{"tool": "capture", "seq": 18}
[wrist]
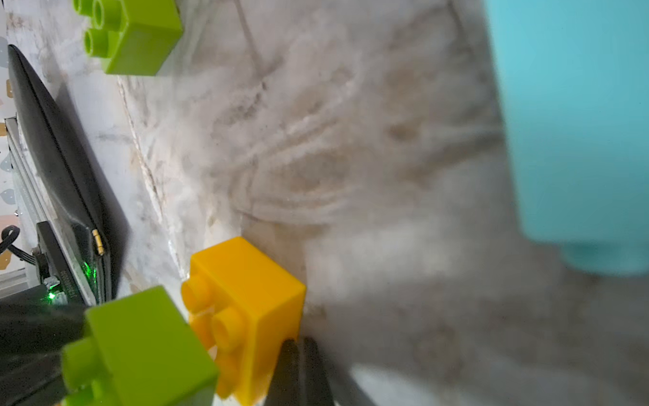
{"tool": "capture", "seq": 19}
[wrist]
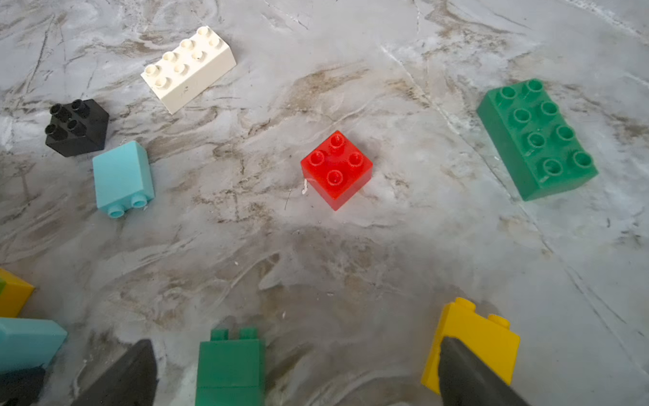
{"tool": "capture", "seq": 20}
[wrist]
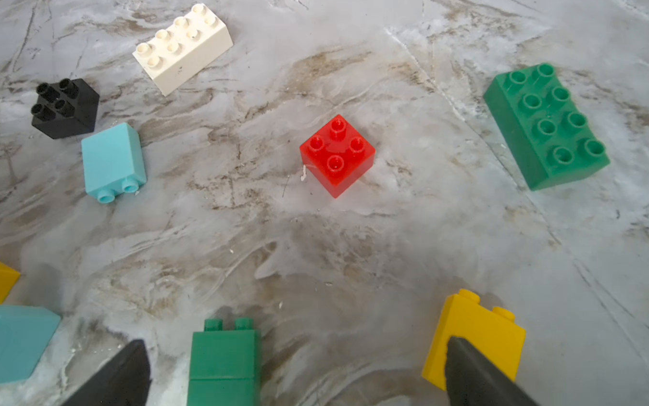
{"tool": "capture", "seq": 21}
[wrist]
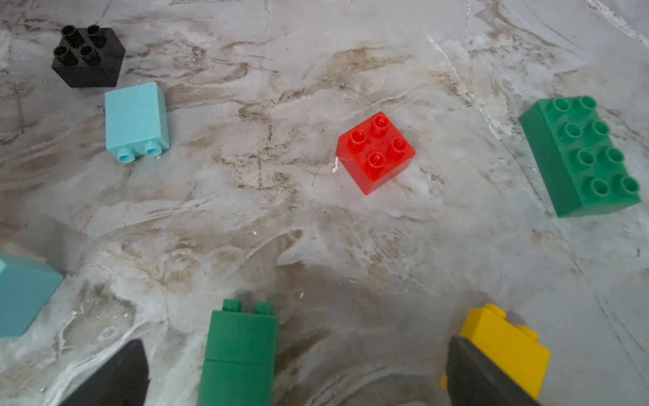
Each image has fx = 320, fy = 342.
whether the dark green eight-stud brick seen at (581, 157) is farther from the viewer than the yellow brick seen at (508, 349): yes
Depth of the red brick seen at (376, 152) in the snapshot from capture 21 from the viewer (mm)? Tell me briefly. Somewhere near 176 mm.
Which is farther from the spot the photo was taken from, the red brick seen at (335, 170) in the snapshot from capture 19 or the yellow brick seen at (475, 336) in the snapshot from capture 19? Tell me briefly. Probably the red brick.
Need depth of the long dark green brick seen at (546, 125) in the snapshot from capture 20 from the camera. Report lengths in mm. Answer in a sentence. The camera is 182 mm from the long dark green brick seen at (546, 125) in the snapshot from capture 20.
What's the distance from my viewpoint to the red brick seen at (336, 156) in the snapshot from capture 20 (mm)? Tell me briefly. Approximately 178 mm.
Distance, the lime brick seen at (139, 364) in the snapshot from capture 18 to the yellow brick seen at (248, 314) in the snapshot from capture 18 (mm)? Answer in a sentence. It's about 26 mm.
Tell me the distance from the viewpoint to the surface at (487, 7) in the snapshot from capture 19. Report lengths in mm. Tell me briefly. Somewhere near 251 mm.
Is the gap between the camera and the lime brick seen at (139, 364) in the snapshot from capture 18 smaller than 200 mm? yes
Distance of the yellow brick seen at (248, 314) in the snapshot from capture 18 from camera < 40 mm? no
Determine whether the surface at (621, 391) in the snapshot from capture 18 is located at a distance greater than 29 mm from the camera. yes
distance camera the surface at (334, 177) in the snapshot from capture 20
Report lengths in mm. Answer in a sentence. The camera is 180 mm from the surface at (334, 177) in the snapshot from capture 20.
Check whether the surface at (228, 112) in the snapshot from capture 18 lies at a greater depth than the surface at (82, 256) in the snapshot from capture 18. no
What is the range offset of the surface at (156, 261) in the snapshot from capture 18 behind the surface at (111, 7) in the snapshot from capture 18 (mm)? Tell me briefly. Something like 70 mm.
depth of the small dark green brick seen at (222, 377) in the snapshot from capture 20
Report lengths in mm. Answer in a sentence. I'd estimate 155 mm.
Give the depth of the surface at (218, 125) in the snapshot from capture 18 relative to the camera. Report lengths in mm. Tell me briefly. Looks like 107 mm.
